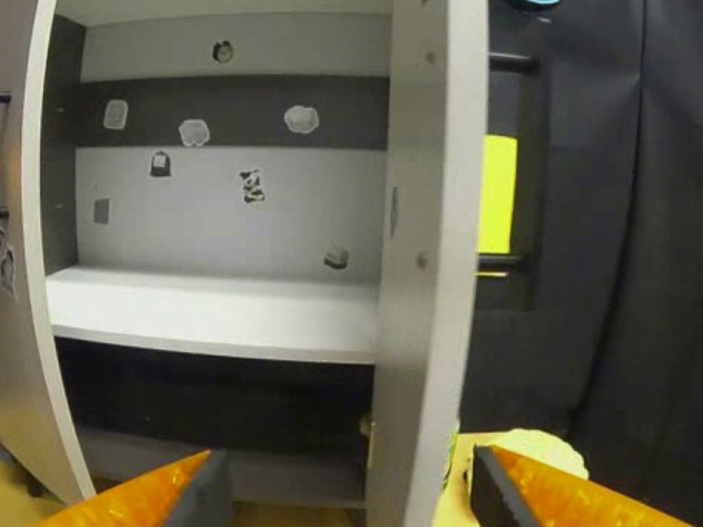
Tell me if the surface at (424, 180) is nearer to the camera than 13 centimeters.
no
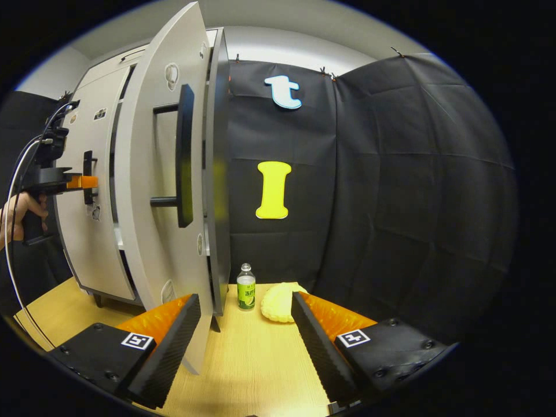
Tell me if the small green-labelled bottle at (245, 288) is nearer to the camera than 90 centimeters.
yes
